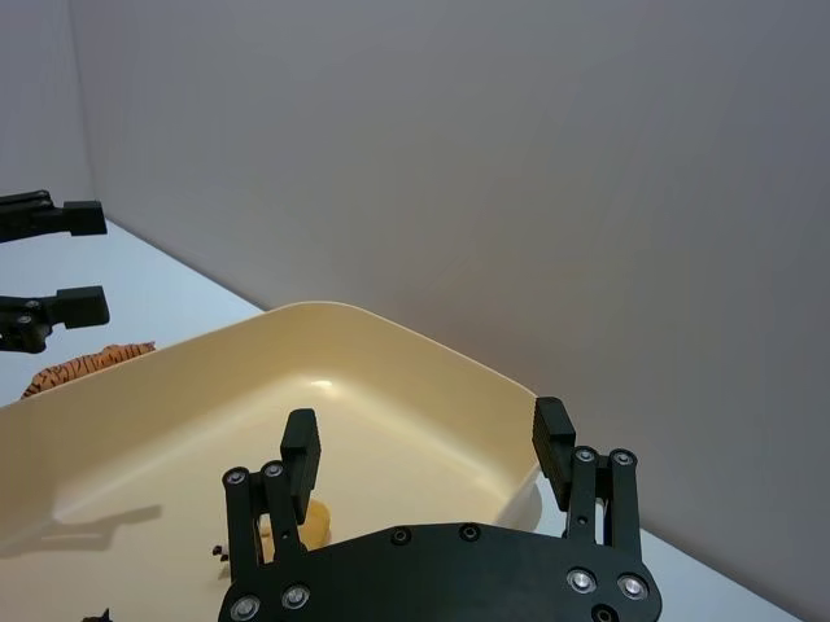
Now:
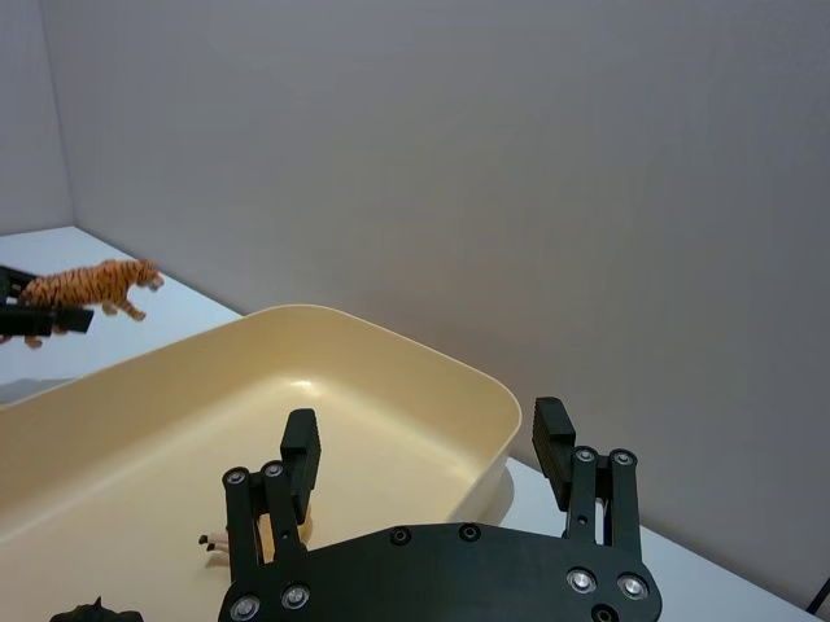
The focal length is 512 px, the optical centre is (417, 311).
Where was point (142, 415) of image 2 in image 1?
[155, 414]
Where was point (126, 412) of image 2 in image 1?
[139, 411]
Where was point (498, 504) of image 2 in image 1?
[526, 521]
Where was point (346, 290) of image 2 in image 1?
[369, 288]
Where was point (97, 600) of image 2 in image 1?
[105, 612]
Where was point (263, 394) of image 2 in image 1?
[281, 394]
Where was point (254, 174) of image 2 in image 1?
[276, 165]
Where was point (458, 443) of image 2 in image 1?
[482, 452]
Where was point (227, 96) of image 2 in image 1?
[250, 84]
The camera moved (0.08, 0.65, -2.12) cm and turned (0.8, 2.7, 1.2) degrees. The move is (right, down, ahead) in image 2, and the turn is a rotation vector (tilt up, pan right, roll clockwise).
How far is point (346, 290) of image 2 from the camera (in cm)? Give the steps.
Same point in image 1: (369, 288)
Lens distortion: small
With the camera's turn undone = (369, 288) rotated by (-0.8, -2.7, -1.2) degrees = (344, 296)
Disparity in y = 296 - 290 = 6 px, too small to triangulate
Depth ≈ 49.9 cm
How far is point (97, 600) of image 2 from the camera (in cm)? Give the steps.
Same point in image 1: (105, 612)
Lens distortion: small
With the camera's turn undone = (105, 612) rotated by (-0.8, -2.7, -1.2) degrees = (75, 638)
Disparity in y = 638 - 600 = 38 px
Pixels from centre = 638 - 311 = 327 px
Depth = (focal length * move down - pixels from centre * move ahead) / disparity = (512 * 0.65 - 327 * (-2.12)) / 38 = (332.8 - (-693.24)) / 38 = 1026.04 / 38 = 27.0 cm
